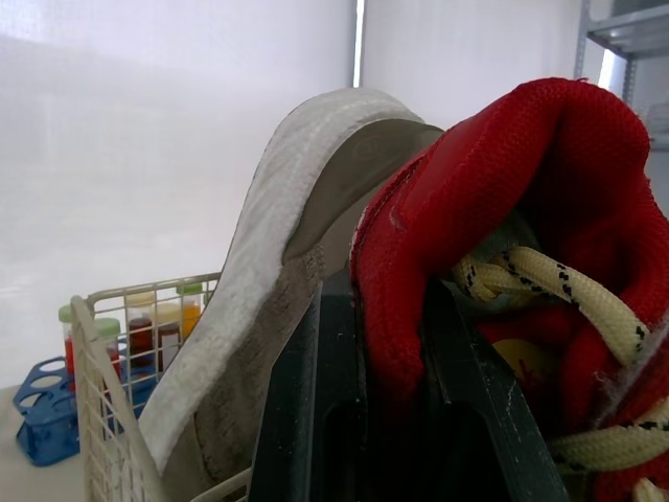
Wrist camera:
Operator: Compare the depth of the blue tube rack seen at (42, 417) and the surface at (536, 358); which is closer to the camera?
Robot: the surface at (536, 358)
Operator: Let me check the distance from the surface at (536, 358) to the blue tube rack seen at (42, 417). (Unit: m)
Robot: 0.528 m
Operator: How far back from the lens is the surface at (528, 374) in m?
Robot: 0.075 m
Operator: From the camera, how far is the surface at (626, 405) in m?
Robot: 0.062 m
